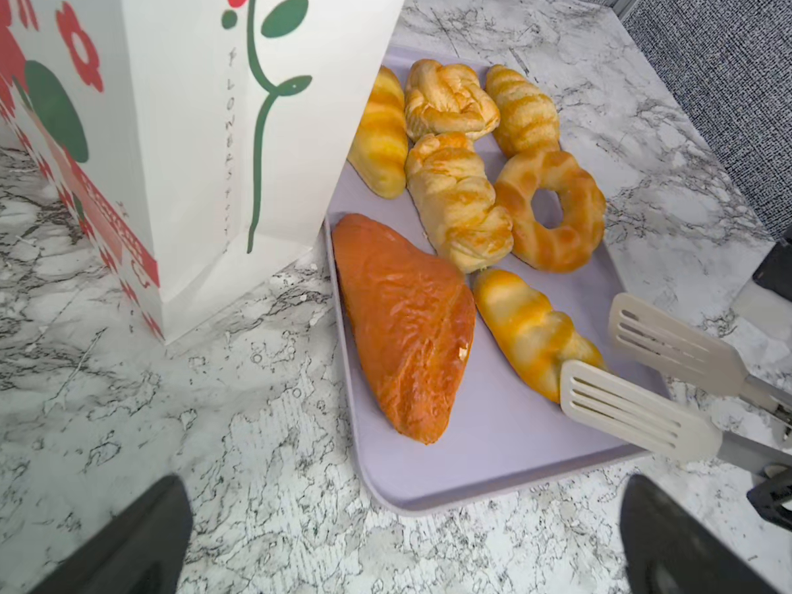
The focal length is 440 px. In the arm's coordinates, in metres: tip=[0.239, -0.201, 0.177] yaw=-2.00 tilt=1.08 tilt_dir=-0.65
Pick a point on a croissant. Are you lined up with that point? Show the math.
Croissant: at (529, 332)
Where the gripper would land if it went straight down: (272, 534)
Gap right in the picture ≈ 0.153 m
Gap up in the picture ≈ 0.111 m
Picture right, in the arm's axes = (cos(yaw), sin(yaw)) = (cos(-2.00), sin(-2.00)) = (-0.416, -0.909)
Picture up, in the arm's axes = (-sin(yaw), cos(yaw)) = (0.909, -0.416)
Move = gap right × picture right + gap up × picture up = 0.153 × (-0.416, -0.909) + 0.111 × (0.909, -0.416) = (0.037, -0.185) m
New position = tip + move = (0.239, -0.201) + (0.037, -0.185) = (0.276, -0.386) m
Distance to move = √(0.037² + (-0.185)²) = 0.189 m
Lined up (within 0.02 m)? 0.189 ≥ 0.02, so no
